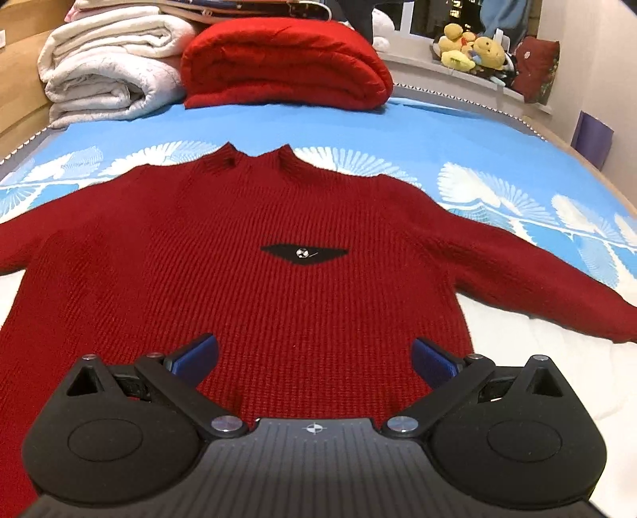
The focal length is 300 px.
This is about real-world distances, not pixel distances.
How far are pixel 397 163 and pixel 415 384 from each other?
0.393 metres

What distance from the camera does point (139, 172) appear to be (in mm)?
368

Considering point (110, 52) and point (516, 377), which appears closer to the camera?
point (516, 377)

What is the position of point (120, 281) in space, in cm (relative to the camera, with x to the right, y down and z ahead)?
(-18.6, 1.2, 23.7)

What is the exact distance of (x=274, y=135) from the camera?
1.748 feet

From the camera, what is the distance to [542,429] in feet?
0.148

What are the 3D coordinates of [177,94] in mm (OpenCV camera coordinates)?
(-390, -488, 663)

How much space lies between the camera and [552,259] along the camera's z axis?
29.9cm

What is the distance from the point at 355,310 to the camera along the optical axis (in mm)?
243

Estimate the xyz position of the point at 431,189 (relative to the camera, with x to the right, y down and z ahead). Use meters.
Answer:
(0.176, -0.122, 0.425)

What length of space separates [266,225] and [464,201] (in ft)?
0.997

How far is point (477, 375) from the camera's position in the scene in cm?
7.5

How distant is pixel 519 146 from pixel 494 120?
0.246 m

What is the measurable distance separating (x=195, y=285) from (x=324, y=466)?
0.758 feet

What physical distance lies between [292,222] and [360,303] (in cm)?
12.2

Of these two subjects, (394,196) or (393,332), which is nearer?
(393,332)

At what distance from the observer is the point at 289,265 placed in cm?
27.5

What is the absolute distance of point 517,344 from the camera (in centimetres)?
23.6

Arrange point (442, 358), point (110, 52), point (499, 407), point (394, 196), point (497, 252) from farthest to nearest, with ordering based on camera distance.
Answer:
point (110, 52) → point (394, 196) → point (497, 252) → point (442, 358) → point (499, 407)

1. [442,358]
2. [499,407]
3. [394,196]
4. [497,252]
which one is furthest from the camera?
[394,196]

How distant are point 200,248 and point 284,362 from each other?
14.7cm

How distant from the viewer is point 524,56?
0.867m

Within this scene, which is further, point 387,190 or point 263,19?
point 263,19
